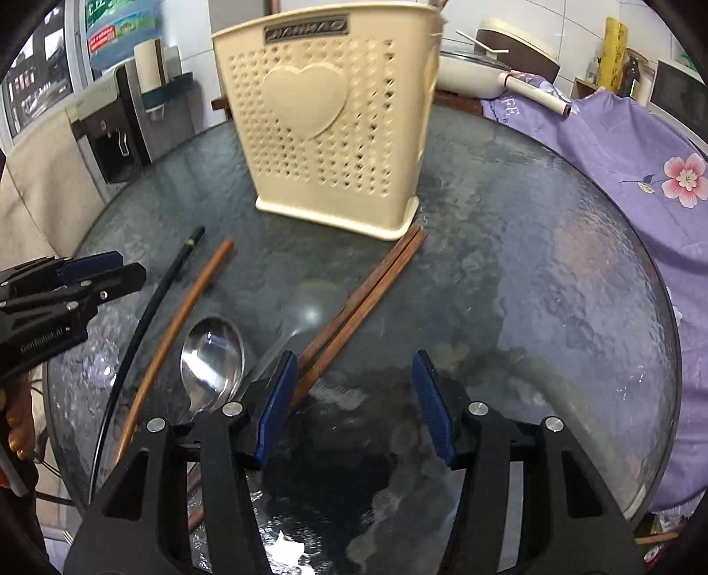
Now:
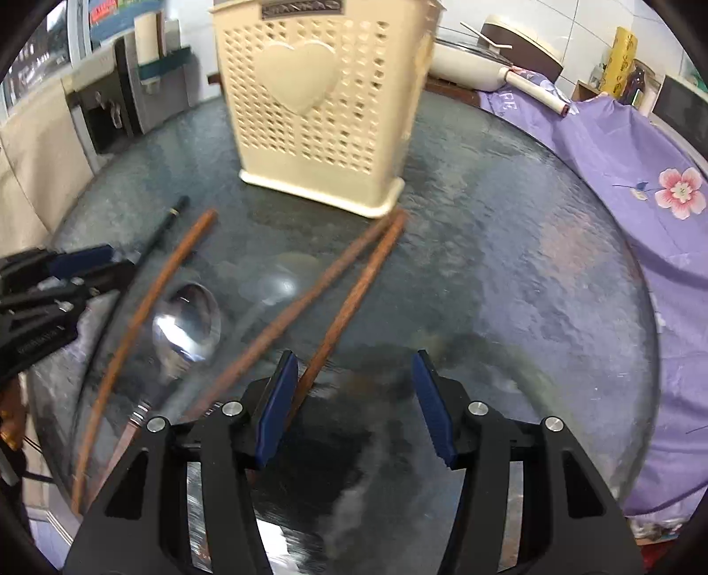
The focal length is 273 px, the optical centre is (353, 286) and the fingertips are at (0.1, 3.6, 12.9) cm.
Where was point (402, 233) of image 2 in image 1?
[421, 253]
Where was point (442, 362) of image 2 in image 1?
[468, 379]
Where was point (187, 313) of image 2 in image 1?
[211, 346]
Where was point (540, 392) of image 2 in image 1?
[566, 402]
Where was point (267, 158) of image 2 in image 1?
[281, 184]
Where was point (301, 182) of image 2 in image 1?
[316, 207]
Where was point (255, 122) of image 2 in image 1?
[266, 148]
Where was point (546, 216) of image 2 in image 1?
[558, 221]
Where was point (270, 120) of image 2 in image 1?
[282, 145]
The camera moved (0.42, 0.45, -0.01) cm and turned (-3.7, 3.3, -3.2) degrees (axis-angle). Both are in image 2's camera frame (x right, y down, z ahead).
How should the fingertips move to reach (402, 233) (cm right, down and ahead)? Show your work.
Same point in image 1: (421, 253)
Lens distortion: small
Without the rotation = (421, 253) rotated by (3.7, -3.3, 3.2) degrees = (407, 239)
Disparity in y = 239 - 233 = 6 px, too small to triangulate
Depth ≈ 18.9 cm
Right of the camera = (x - centre x) * depth / focal length = (402 - 353) * 18.9 / 273 = 3.4 cm
Down from the camera = (y - centre y) * depth / focal length = (233 - 286) * 18.9 / 273 = -3.7 cm
From the fingertips = (right, down, depth) - fingertips = (3.4, -3.7, 18.9) - (0.1, 3.6, 12.9) = (3.3, -7.3, 6.0) cm
Between the fingers? no
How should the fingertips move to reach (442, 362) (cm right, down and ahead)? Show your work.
Same point in image 1: (468, 379)
Lens distortion: too large to triangulate
Depth ≈ 13.8 cm
Right of the camera ≈ 4.8 cm
Down from the camera ≈ 4.1 cm
From the fingertips = (right, down, depth) - fingertips = (4.8, 4.1, 13.8) - (0.1, 3.6, 12.9) = (4.7, 0.5, 0.9) cm
Between the fingers? maybe
